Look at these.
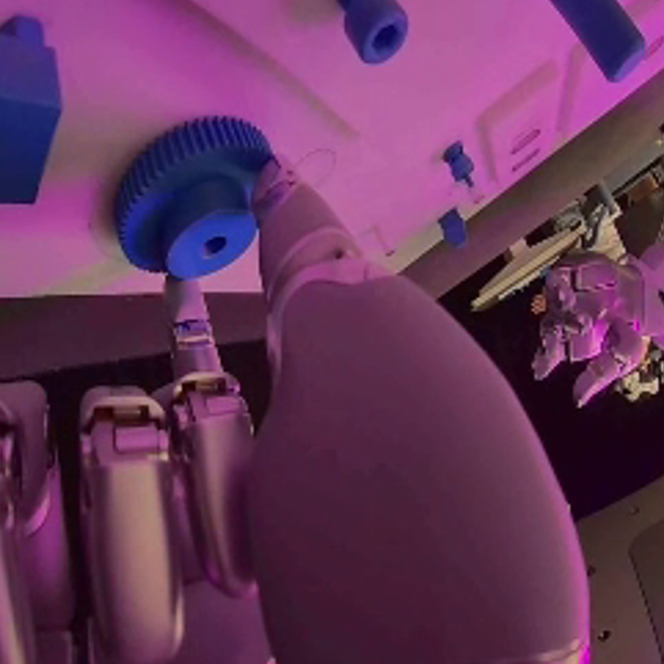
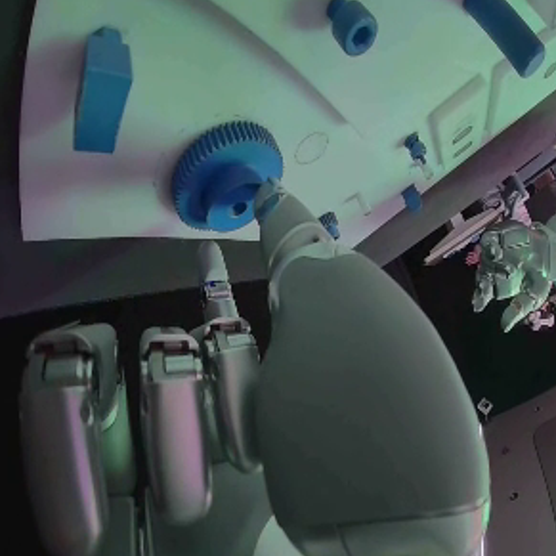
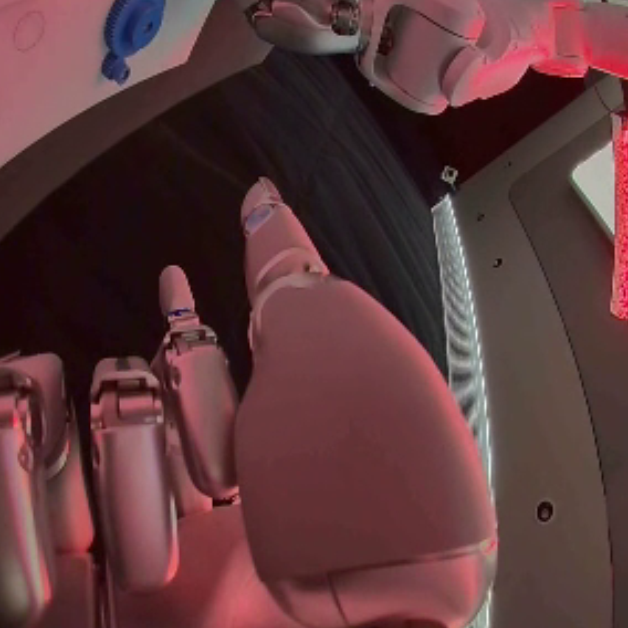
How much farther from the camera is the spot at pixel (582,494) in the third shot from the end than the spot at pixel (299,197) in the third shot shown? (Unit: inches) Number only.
50.9
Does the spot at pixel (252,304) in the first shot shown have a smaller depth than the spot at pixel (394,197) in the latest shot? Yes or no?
yes
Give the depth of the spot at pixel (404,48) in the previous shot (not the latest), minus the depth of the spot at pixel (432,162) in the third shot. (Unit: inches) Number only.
-100.3
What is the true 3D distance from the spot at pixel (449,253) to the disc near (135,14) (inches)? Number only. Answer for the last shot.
95.9
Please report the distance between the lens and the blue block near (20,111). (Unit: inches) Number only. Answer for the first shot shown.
1.6
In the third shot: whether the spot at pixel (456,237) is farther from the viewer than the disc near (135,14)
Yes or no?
yes
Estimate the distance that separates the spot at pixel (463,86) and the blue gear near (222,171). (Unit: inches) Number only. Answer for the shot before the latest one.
7.3
